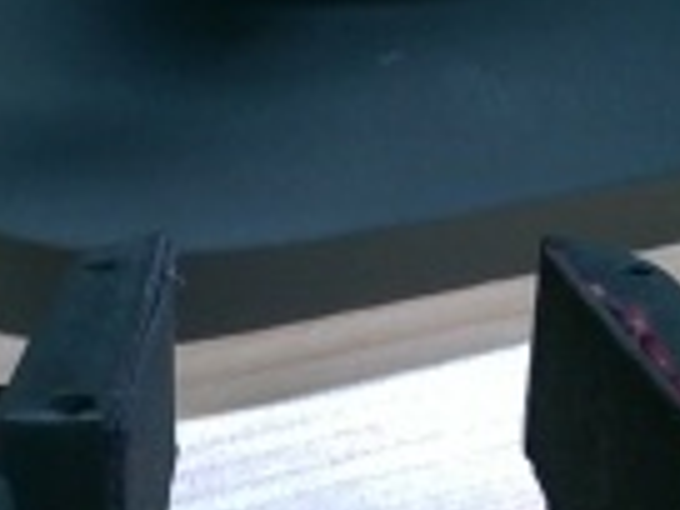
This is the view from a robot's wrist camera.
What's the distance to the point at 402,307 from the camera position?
Depth: 20.5 centimeters.
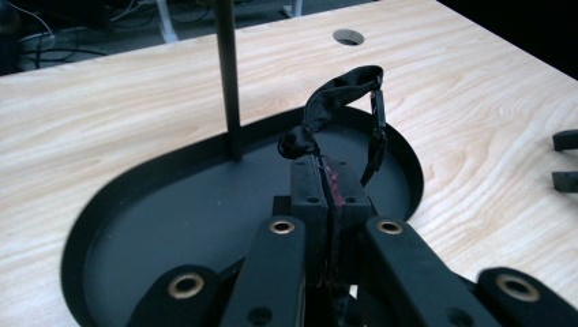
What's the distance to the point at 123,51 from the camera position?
Depth: 143.4 centimeters.
